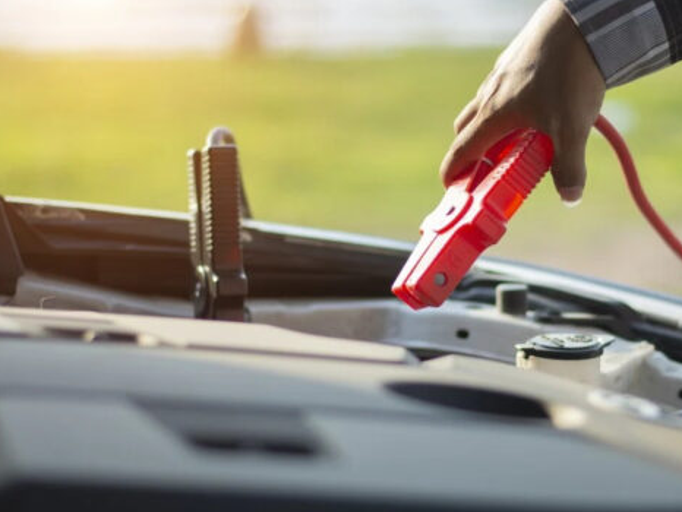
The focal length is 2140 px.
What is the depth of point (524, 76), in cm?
136.4
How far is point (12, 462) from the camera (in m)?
0.95
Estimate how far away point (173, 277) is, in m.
1.86
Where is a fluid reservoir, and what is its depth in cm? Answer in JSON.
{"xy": [564, 354], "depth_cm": 149.1}
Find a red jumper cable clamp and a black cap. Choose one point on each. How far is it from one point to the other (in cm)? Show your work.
Red jumper cable clamp: pixel (473, 217), depth ≈ 137.5 cm
Black cap: pixel (565, 345), depth ≈ 150.0 cm
Offset in the image plane ≈ 11.0 cm
Depth offset = 150.0 − 137.5 = 12.5 cm
Distance = √(offset in the image plane² + depth offset²) = √(11.0² + 12.5²) = 16.7 cm
